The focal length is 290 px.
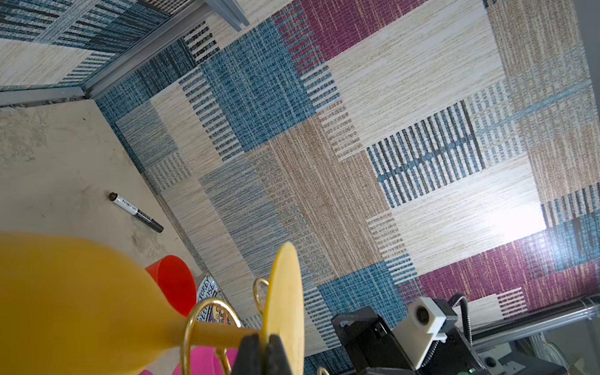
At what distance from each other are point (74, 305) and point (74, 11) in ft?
1.478

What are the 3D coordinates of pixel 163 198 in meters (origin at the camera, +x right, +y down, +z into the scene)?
(-0.369, 0.027, 0.744)

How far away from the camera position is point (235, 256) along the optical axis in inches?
31.60

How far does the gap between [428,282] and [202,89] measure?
0.737 metres

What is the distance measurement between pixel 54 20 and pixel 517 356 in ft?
4.090

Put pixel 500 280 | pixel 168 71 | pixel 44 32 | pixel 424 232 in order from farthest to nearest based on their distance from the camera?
1. pixel 500 280
2. pixel 424 232
3. pixel 168 71
4. pixel 44 32

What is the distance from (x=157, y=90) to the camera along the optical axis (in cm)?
65.4

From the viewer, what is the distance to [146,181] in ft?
2.383

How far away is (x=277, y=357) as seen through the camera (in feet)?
0.267

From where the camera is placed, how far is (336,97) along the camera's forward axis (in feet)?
2.188

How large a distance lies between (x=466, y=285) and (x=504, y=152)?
1.111 ft

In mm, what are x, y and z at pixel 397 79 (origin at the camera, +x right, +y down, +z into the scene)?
(199, -216, 656)

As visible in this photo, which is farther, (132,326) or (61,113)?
(61,113)

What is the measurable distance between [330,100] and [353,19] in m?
0.157

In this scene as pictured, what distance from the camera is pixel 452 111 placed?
2.231ft

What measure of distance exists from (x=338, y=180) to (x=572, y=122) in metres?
0.482

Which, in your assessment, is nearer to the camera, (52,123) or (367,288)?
(52,123)

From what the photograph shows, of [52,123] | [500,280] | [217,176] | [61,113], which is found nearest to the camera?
[52,123]

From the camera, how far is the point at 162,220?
679mm

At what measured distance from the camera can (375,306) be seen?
860 millimetres

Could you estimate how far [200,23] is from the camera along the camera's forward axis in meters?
0.612

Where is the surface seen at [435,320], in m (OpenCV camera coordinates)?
(0.161, 0.151, 0.388)

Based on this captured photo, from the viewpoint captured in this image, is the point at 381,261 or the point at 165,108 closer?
the point at 165,108
